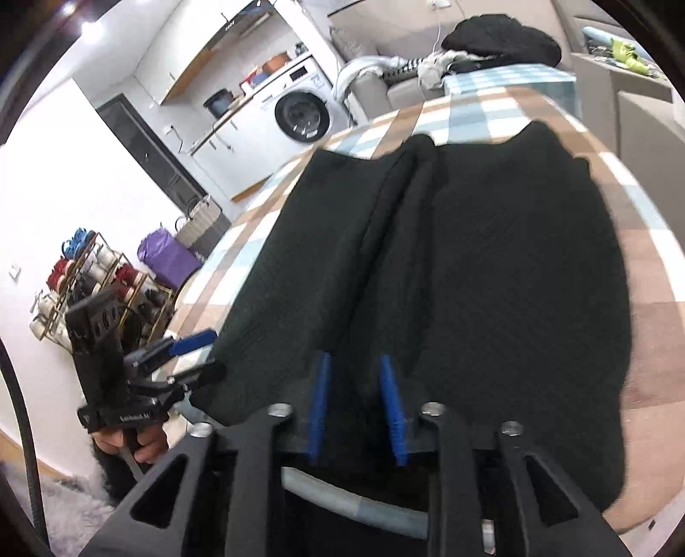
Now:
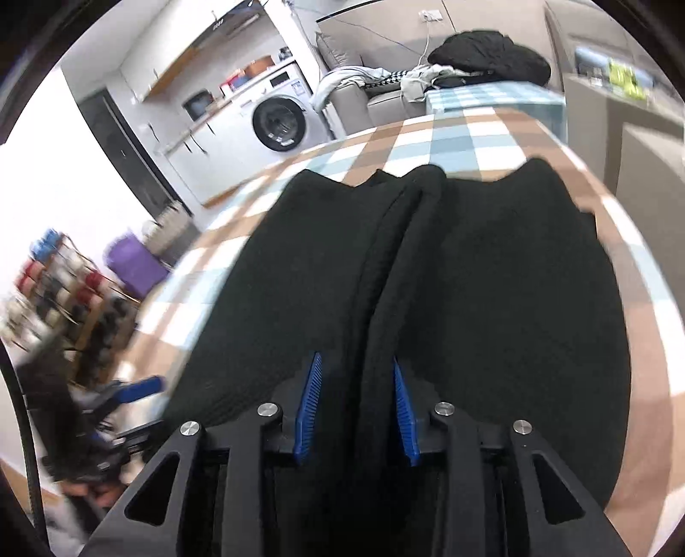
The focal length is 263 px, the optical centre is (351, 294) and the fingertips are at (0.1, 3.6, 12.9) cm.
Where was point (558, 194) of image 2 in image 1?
[553, 147]
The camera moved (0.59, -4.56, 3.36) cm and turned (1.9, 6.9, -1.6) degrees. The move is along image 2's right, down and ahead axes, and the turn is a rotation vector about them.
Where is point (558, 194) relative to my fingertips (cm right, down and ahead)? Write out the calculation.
In image 1: (553, 147)
Lens distortion: too large to triangulate
Depth by eye ≈ 15.4 cm
Right of the camera ≈ 17.2 cm
Down from the camera ≈ -8.3 cm
Offset = (right, down, depth) - fingertips = (17.2, -8.3, 15.4) - (0.1, 3.6, 12.9) = (17.1, -11.9, 2.5) cm
Between the fingers? no
